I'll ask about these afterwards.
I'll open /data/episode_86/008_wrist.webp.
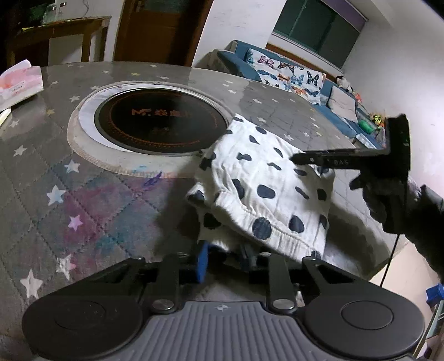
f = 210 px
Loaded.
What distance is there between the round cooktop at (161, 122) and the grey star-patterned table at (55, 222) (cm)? 22.1
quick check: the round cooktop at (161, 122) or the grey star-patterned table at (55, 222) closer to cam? grey star-patterned table
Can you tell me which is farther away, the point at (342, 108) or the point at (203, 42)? point at (342, 108)
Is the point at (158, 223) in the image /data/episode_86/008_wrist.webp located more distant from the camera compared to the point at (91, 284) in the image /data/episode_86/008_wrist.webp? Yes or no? yes
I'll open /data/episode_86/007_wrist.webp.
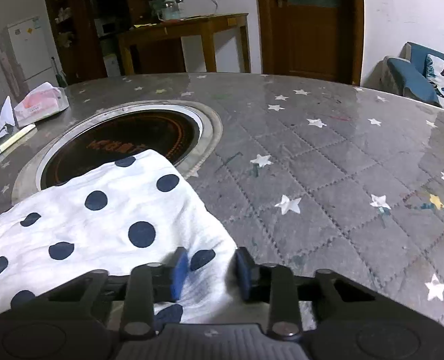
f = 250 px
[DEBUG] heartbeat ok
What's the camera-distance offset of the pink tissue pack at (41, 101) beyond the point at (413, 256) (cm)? 28.9
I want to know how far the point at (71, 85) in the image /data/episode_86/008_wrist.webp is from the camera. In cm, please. 30.6
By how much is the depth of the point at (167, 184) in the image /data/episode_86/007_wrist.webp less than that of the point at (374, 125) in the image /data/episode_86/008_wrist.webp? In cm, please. 217.1
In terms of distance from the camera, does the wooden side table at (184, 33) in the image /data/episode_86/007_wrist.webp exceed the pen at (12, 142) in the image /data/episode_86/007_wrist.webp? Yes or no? yes
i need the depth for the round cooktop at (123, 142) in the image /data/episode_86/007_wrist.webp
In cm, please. 34.0
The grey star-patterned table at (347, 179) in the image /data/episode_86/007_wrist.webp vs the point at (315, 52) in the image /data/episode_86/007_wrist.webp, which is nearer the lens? grey star-patterned table at (347, 179) in the image /data/episode_86/007_wrist.webp
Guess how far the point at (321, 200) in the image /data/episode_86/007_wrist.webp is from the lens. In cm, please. 20.8
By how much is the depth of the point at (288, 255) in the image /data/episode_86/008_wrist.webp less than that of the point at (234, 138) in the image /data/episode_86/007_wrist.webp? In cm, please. 14.8
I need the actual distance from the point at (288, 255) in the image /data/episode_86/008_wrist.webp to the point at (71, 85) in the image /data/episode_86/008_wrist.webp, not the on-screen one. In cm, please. 49.8
